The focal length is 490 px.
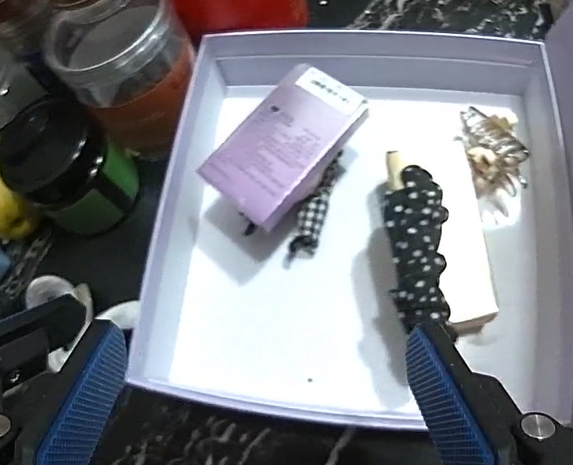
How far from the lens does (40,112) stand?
10.72 inches

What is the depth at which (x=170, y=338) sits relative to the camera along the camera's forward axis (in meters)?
0.277

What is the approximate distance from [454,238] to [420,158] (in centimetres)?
4.9

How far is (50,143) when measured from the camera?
10.33 inches

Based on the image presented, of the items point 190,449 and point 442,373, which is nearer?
point 442,373

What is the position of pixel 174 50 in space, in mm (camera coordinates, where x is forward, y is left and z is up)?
(264, 65, 105)

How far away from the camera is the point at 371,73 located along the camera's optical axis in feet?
1.020

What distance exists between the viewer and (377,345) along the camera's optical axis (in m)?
0.268

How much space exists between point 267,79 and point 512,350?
0.240 metres

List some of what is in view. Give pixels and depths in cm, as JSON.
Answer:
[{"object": "purple carton", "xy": [284, 155], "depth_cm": 25.3}, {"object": "open lavender box", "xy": [277, 313], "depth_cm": 28.3}, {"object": "checked bow", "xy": [316, 210], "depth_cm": 28.0}, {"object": "beige card", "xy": [469, 256], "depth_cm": 23.8}]

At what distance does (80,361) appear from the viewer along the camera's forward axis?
9.4 centimetres

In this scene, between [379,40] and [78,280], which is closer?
[379,40]

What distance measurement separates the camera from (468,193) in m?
0.249

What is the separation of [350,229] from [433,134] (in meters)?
0.085

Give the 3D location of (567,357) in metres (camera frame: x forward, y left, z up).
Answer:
(0.204, -0.137, -0.063)

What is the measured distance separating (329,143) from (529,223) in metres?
0.136

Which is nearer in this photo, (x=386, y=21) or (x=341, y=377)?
(x=341, y=377)

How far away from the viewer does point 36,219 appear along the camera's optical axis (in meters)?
0.319
